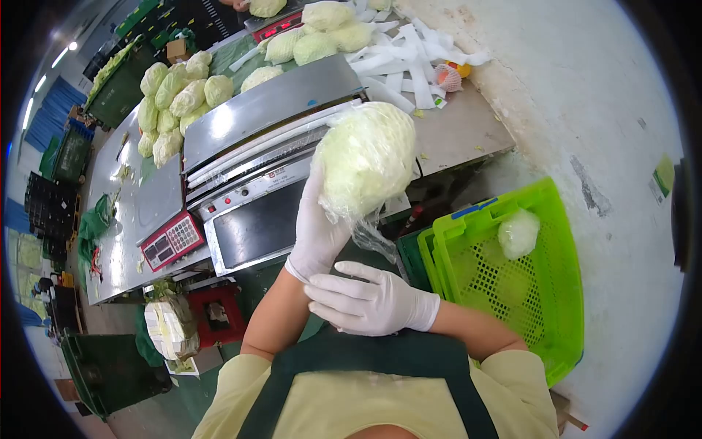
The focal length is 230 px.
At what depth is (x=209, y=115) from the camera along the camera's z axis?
0.500m

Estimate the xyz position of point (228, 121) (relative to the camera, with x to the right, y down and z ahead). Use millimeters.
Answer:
(-302, -239, 479)

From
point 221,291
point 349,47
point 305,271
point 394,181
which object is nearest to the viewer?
point 394,181

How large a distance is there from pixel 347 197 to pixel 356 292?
0.362ft

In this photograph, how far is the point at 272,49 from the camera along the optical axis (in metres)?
0.701

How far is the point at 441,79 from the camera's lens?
580 millimetres

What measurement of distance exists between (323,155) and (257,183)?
260 millimetres

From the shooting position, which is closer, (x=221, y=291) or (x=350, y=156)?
(x=350, y=156)

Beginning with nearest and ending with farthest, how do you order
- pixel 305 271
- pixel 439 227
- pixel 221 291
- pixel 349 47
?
pixel 305 271
pixel 439 227
pixel 349 47
pixel 221 291

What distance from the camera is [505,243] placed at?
51.7 cm

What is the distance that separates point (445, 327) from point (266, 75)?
2.809ft

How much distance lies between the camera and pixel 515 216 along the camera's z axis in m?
0.493

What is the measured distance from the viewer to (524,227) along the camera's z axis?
48.6 cm

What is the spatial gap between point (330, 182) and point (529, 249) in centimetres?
60.9

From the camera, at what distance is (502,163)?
26.67 inches

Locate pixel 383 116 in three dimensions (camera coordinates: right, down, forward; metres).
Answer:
(0.044, -0.120, 0.251)

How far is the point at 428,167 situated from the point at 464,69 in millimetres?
395

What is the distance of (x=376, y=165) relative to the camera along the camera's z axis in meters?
0.239

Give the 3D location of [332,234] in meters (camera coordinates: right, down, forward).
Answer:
(-0.019, 0.026, 0.294)

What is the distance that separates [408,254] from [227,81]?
3.015 ft

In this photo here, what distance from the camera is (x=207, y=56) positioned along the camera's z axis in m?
0.804

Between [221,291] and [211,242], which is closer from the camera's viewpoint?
[211,242]

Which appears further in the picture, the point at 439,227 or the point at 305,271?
the point at 439,227
